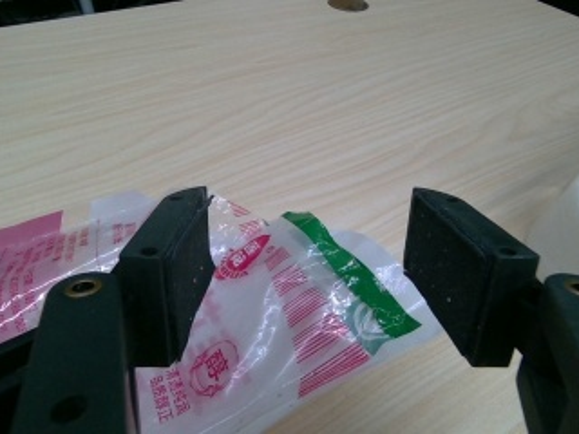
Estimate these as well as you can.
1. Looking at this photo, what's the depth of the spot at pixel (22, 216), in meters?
0.219 m
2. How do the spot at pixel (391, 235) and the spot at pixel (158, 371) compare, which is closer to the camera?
the spot at pixel (158, 371)
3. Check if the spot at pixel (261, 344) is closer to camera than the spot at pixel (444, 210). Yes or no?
no
